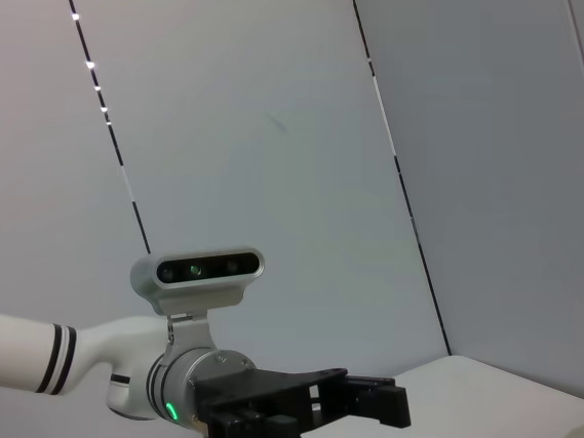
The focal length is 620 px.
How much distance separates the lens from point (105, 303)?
2.853 feet

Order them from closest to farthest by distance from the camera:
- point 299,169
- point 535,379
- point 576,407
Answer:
point 576,407 → point 535,379 → point 299,169

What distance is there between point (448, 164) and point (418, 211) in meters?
0.132

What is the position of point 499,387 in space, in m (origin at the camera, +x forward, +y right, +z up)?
(0.812, 0.271, -0.220)

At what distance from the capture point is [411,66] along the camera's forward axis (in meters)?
0.874

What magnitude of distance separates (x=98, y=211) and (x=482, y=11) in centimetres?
55.7

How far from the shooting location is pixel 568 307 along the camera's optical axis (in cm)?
71.0

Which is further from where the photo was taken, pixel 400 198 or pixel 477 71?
pixel 400 198

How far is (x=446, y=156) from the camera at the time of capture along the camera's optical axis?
85.3 cm

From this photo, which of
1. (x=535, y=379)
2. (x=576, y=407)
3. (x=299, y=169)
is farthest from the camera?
(x=299, y=169)

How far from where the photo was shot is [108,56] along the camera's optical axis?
0.877 meters

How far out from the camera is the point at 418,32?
0.836 metres

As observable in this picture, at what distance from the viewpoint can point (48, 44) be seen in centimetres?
85.6

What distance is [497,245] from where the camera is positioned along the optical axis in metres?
0.804

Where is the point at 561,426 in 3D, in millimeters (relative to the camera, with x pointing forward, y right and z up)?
(669, 291, -224)

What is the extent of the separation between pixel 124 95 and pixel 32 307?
31.4 centimetres

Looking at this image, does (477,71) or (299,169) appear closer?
(477,71)

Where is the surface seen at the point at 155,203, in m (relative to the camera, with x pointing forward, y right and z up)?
(0.887, -0.194, 0.022)

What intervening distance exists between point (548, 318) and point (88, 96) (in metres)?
0.666

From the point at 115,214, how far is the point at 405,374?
0.493 m

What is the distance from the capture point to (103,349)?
20.73 inches

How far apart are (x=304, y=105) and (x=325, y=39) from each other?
0.355ft
